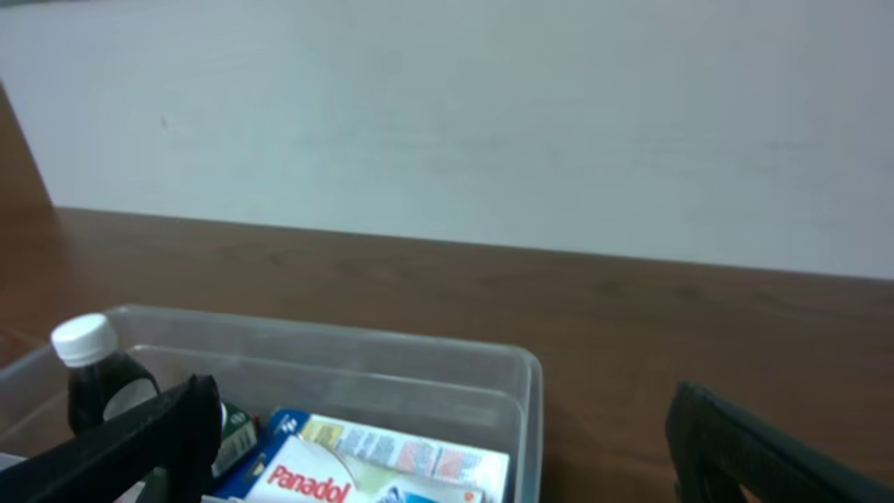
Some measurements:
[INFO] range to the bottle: 28.1 centimetres
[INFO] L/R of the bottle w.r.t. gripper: left
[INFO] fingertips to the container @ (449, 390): 20.4 centimetres
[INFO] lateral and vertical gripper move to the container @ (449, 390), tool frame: 0.3 centimetres to the right, 13.2 centimetres down
